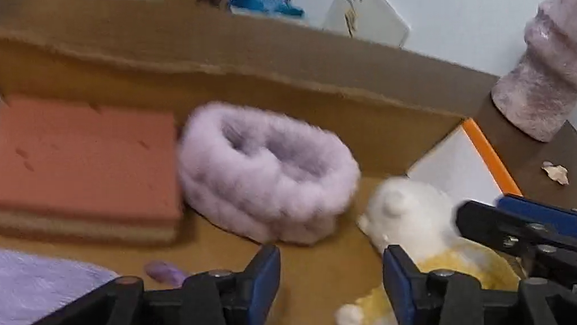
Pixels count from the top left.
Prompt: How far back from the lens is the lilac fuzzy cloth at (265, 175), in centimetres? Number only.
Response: 19.6

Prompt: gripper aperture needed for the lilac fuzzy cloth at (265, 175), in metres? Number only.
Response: 0.089

